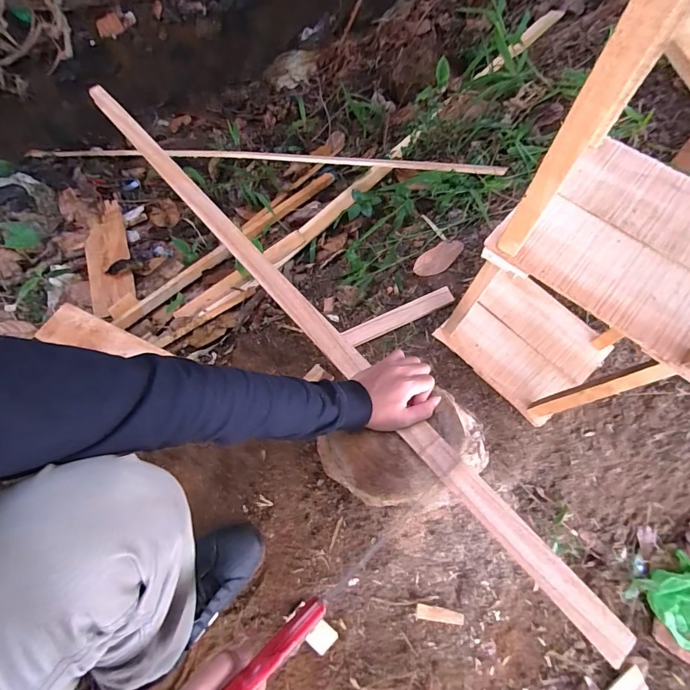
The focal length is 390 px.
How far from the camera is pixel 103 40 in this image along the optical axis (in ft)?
5.344

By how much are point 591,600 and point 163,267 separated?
3.494ft

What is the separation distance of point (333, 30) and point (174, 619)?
2.041 metres

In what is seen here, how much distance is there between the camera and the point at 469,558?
633mm

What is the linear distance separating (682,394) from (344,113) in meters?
1.181

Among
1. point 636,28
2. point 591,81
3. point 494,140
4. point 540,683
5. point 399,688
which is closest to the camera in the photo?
point 636,28

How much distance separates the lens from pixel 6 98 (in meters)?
1.497

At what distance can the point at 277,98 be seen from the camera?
1.408 m

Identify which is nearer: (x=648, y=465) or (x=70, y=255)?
(x=648, y=465)

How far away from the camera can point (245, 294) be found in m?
0.922

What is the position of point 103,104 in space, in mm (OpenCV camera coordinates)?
(-547, -546, 888)

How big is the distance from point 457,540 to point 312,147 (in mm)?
1203

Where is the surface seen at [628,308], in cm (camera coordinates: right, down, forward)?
(29.1, -3.8, 40.2)

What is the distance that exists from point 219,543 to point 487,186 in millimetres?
845

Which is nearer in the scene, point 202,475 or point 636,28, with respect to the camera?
point 636,28

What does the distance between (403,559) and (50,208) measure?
1.223 meters

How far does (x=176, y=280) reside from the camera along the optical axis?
0.990 metres

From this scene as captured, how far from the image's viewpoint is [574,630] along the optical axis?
0.726m

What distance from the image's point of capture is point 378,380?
0.509 metres

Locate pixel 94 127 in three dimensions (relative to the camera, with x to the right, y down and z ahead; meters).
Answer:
(-0.915, -0.792, 1.426)

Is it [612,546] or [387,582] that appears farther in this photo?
[612,546]

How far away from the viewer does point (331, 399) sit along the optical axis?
462mm

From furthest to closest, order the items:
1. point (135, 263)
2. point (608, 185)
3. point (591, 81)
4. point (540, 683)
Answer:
1. point (135, 263)
2. point (540, 683)
3. point (608, 185)
4. point (591, 81)
